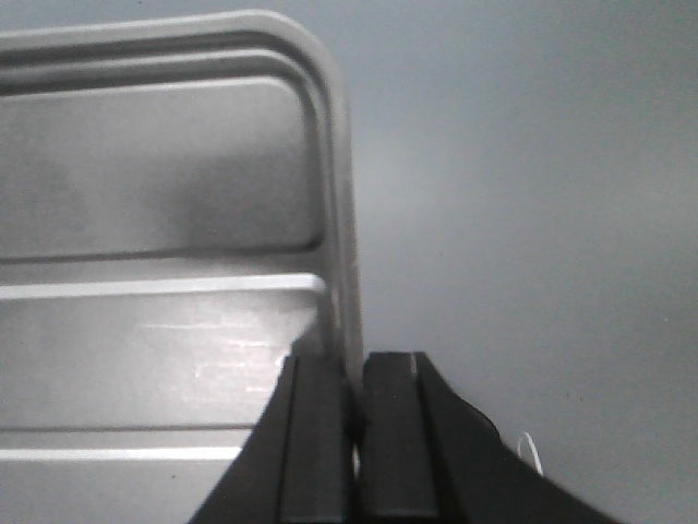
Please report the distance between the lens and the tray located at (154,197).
0.132 meters

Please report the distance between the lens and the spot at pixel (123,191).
0.131 meters

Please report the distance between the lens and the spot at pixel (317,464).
0.078 meters

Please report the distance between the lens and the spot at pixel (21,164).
0.127 meters

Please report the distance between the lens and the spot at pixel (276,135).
0.115 meters

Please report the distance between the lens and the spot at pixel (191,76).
0.113 meters

